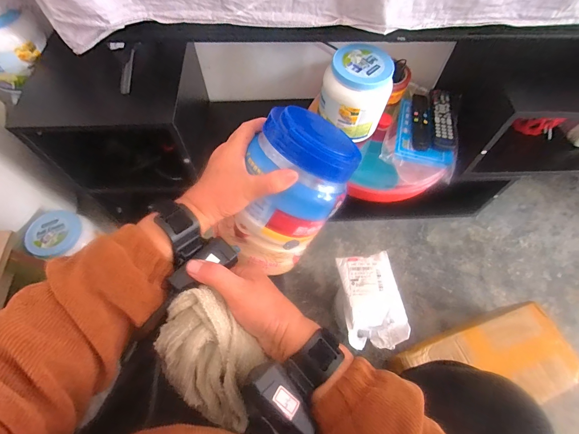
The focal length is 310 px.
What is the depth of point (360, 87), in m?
0.588
